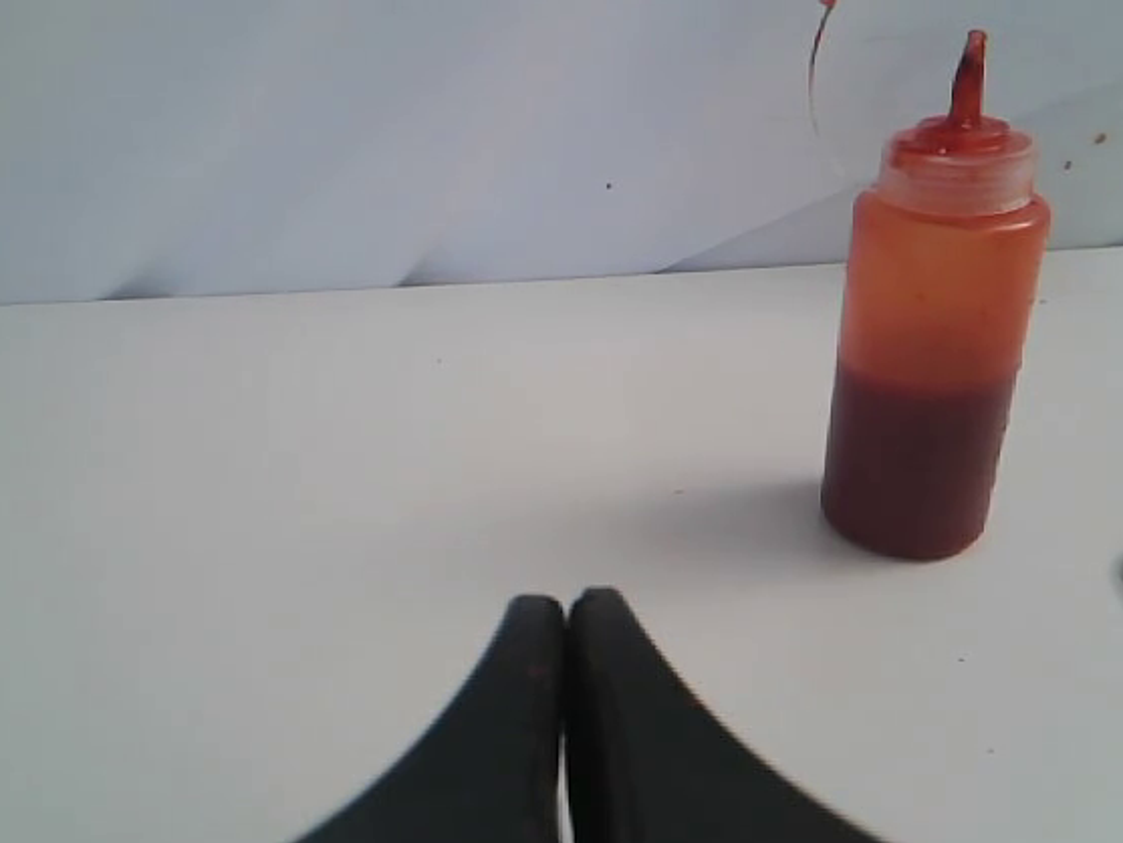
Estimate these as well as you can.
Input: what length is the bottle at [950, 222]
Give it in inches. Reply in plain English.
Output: The span of the bottle at [950, 222] along its longest direction is 8.0 inches.
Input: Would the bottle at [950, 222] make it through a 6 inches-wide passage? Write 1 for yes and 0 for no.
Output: 1
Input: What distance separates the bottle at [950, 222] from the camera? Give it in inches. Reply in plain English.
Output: The distance between the camera and the bottle at [950, 222] comes out to 14.2 inches.
